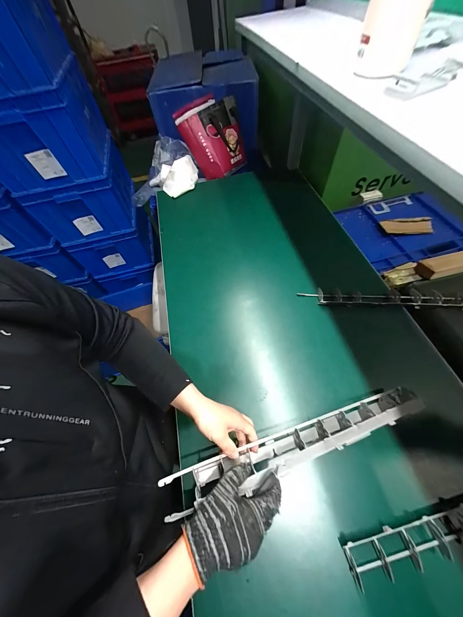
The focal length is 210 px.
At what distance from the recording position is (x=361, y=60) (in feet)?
0.90

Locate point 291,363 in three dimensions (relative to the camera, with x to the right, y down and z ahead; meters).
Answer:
(0.142, 0.131, 0.497)

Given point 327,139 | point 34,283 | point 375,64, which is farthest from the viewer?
point 327,139

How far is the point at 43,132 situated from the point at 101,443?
1124 millimetres

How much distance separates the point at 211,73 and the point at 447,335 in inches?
66.06

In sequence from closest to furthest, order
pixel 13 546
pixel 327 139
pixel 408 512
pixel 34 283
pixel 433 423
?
pixel 13 546 → pixel 34 283 → pixel 408 512 → pixel 433 423 → pixel 327 139

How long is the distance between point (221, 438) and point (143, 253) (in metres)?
1.26

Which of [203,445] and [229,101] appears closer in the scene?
[203,445]

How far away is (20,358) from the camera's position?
0.18 meters

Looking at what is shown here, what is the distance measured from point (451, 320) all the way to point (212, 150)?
0.97 meters

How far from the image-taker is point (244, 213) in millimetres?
713

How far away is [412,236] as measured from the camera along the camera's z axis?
28.60 inches

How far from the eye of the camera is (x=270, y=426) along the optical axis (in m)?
0.43

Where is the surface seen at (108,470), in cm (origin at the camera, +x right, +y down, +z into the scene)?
(-12.2, 16.0, 20.8)

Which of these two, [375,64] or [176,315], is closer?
[375,64]

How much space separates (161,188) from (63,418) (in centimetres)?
97.2

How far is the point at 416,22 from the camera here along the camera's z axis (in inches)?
9.55

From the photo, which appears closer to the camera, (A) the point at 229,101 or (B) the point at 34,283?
(B) the point at 34,283

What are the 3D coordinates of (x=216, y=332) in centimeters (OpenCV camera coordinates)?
(-3.9, 6.4, 55.9)

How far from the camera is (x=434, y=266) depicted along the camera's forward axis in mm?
547

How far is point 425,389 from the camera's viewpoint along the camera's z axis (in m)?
0.46

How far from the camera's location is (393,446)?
1.380ft

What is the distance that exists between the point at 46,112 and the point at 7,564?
3.816ft
